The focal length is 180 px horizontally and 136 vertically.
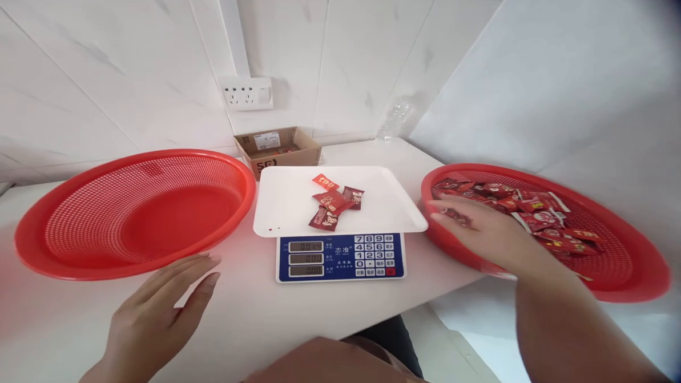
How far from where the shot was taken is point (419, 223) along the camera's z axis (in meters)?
0.355

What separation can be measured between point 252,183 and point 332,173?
0.577ft

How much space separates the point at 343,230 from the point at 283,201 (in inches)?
5.06

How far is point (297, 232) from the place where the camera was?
29.8cm

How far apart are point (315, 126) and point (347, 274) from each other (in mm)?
547

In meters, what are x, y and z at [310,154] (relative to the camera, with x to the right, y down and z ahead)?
(-0.084, -0.136, 0.489)

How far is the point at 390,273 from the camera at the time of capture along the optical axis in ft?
1.127

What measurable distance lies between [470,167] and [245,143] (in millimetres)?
573

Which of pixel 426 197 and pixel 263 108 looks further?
pixel 263 108

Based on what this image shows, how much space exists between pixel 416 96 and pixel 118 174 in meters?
0.850

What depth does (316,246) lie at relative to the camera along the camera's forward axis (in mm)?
313

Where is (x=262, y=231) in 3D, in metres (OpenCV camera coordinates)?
(-0.127, 0.088, 0.274)

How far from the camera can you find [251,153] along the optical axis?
0.533m

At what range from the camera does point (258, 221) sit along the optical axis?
281 millimetres

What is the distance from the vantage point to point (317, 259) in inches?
12.30

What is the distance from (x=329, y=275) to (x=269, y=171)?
287mm

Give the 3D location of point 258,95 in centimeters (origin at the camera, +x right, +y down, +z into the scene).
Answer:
(-19.3, -30.3, 39.8)

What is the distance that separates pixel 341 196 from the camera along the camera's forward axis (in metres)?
0.333

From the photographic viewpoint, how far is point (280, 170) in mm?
375
